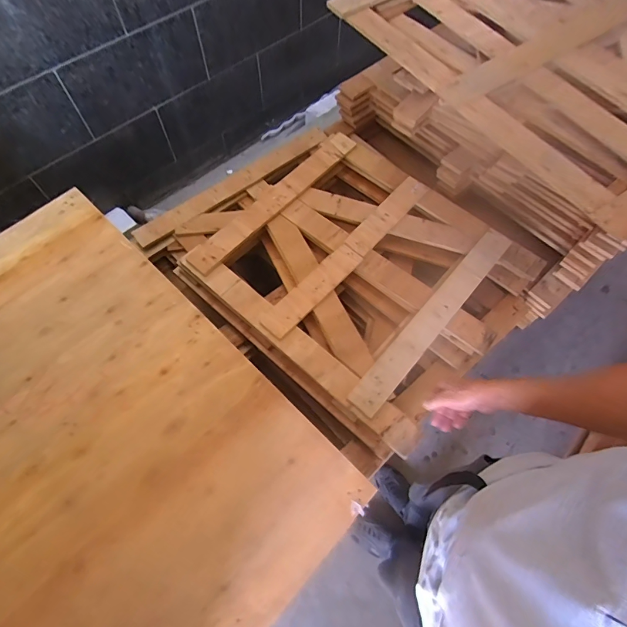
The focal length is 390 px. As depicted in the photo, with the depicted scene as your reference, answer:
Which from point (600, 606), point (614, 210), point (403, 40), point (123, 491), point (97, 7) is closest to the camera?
point (600, 606)

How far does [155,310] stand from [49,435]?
32.7cm

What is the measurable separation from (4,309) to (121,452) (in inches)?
17.94

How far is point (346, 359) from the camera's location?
1017 millimetres

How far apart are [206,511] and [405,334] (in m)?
0.627

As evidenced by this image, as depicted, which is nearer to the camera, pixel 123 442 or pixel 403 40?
pixel 123 442

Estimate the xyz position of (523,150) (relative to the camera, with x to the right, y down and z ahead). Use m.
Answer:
(0.502, -0.390, 0.922)

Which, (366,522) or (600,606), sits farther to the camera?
(366,522)

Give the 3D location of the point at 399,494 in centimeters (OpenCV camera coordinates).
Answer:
(28.9, 60.9, 129.5)

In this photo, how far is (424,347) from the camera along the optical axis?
3.385 ft

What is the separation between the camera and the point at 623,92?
1034 mm

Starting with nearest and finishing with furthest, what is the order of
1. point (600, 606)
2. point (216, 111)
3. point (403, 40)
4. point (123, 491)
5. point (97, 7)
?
1. point (600, 606)
2. point (123, 491)
3. point (403, 40)
4. point (97, 7)
5. point (216, 111)

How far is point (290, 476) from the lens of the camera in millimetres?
767

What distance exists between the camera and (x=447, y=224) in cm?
125.5

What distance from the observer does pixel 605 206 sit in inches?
33.01

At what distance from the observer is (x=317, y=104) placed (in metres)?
2.497

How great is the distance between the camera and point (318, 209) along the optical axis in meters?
1.237

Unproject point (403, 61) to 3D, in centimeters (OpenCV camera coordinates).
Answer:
(25.7, -71.9, 109.9)

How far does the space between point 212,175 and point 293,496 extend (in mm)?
2042

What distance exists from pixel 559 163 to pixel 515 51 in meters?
0.460

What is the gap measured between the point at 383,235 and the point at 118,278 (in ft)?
2.486

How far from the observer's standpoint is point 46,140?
1607 millimetres

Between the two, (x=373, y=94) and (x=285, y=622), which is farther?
(x=373, y=94)
